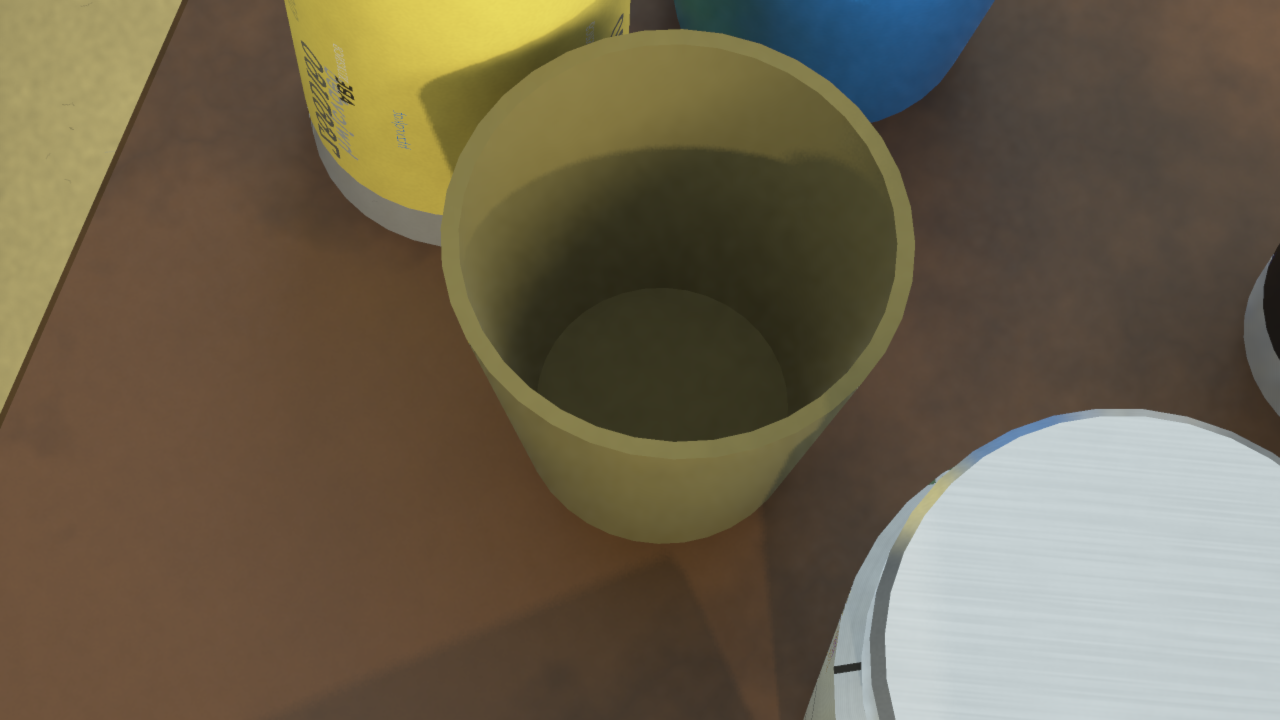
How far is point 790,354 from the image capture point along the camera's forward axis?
46.8cm

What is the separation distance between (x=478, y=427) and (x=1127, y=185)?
0.144 meters

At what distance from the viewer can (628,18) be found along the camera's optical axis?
17.98 inches

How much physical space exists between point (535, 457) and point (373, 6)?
0.292 feet

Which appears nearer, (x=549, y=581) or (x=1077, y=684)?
(x=1077, y=684)

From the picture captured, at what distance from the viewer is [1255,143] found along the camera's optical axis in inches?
19.73

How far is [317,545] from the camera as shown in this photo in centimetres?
46.2

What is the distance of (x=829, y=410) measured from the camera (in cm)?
38.9

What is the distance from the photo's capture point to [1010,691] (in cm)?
34.8

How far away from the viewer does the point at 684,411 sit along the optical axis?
1.544 ft

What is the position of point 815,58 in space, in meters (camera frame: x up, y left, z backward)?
(0.058, -0.034, -0.463)

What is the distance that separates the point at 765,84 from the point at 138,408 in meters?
0.144

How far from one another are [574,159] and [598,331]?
52mm

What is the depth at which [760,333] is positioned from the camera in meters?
0.477

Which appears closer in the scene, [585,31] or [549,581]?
[585,31]

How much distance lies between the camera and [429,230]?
48.1cm

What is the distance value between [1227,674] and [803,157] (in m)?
0.126

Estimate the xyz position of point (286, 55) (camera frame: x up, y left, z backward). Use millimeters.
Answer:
(64, 74, -503)

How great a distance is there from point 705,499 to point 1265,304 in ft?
0.411

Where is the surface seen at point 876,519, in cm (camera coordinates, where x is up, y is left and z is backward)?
(-3.1, -4.6, -46.7)

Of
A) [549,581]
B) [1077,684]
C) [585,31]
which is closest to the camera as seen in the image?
[1077,684]

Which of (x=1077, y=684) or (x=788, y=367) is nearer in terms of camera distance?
(x=1077, y=684)

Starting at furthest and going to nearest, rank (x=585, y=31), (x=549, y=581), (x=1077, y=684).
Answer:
(x=549, y=581), (x=585, y=31), (x=1077, y=684)
